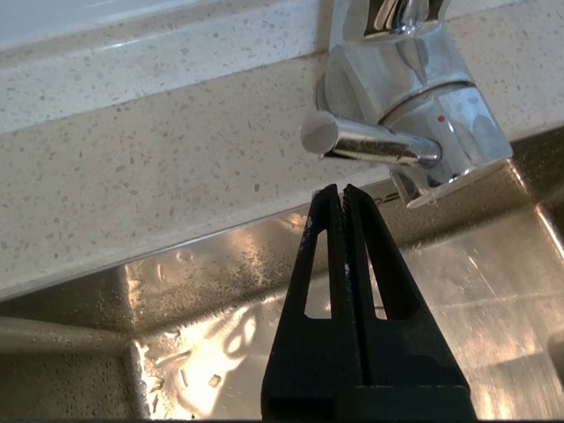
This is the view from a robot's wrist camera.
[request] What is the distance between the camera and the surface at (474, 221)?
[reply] The distance from the camera to the surface at (474, 221) comes out to 42.9cm.
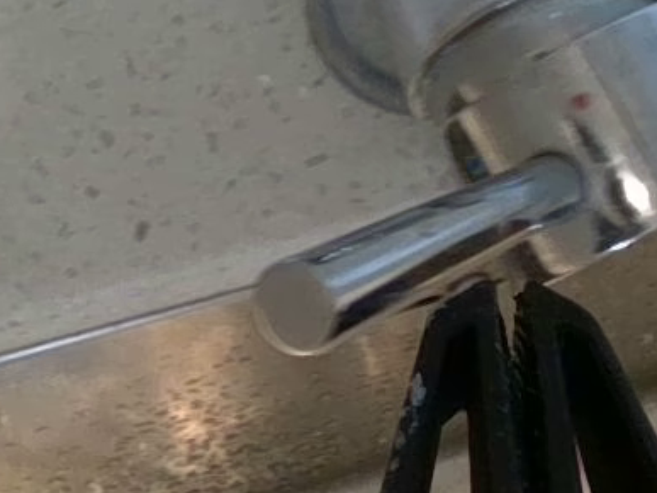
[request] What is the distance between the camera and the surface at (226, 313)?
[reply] The distance from the camera to the surface at (226, 313) comes out to 27.2cm.
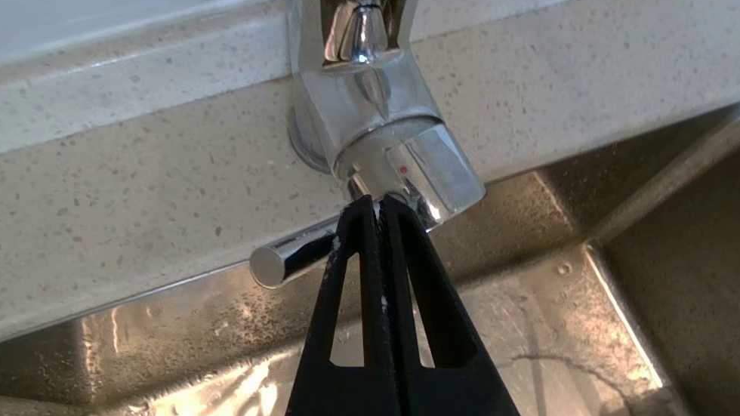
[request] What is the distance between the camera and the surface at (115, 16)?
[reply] The distance from the camera to the surface at (115, 16) comes out to 21.7cm.
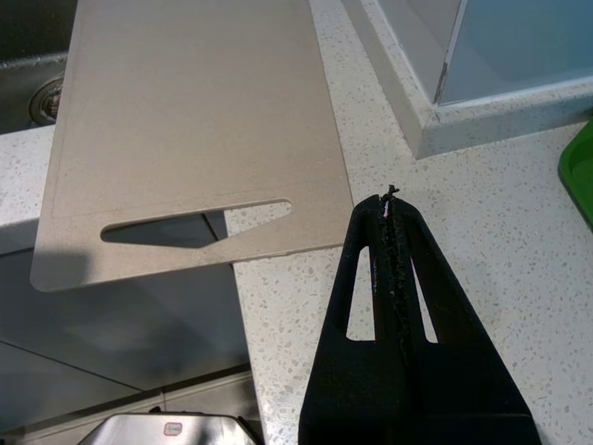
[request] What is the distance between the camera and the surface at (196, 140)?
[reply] The distance from the camera to the surface at (196, 140) comes out to 39.6cm.
